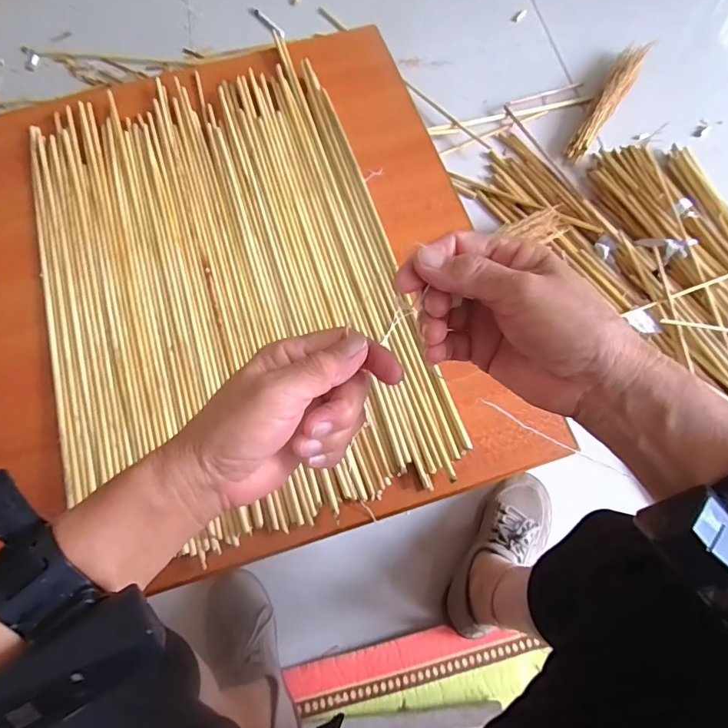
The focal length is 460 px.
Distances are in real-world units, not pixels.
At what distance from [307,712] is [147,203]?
0.715 m

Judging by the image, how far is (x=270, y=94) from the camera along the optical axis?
0.668 m

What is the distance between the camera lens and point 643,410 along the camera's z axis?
0.745 feet

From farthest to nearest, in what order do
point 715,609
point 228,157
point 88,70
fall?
point 88,70
point 228,157
point 715,609

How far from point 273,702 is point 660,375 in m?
0.571

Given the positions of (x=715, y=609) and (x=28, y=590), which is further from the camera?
(x=28, y=590)

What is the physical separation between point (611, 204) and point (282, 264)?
0.668 meters

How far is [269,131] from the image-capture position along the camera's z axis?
0.645 metres

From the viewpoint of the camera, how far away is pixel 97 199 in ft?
2.001

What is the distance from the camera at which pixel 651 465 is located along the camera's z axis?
0.772 feet

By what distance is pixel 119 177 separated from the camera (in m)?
0.624

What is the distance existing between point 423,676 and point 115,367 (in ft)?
1.884

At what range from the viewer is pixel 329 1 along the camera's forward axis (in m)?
1.107

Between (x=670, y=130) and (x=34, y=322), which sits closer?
(x=34, y=322)

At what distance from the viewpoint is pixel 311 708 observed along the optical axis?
2.020 feet

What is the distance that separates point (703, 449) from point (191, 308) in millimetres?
512

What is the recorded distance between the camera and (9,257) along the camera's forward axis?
1.928 feet

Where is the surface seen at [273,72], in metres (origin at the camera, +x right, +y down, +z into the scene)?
(-0.135, -0.427, 0.681)

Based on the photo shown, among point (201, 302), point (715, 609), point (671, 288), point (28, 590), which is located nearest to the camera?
point (715, 609)

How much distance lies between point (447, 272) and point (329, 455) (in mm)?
129

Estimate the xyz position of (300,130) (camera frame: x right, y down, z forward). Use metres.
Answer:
(-0.089, -0.323, 0.643)

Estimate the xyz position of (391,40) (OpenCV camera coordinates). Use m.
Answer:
(0.060, -0.744, 1.078)
